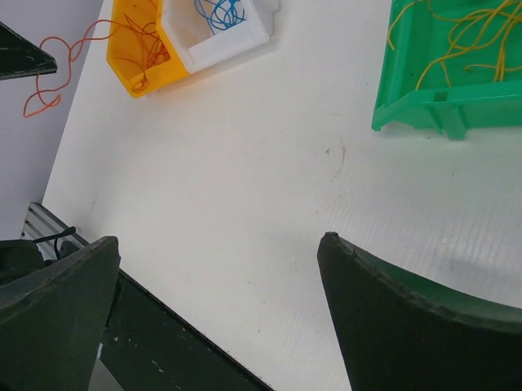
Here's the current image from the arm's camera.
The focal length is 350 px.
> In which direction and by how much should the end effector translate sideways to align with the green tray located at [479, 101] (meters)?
From here, 0.149 m to the right.
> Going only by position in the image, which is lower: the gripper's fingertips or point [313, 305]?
In the image, point [313, 305] appears lower than the gripper's fingertips.
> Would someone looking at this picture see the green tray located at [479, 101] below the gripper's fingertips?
No.
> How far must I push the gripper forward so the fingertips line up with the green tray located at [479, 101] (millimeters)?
88 mm ahead.
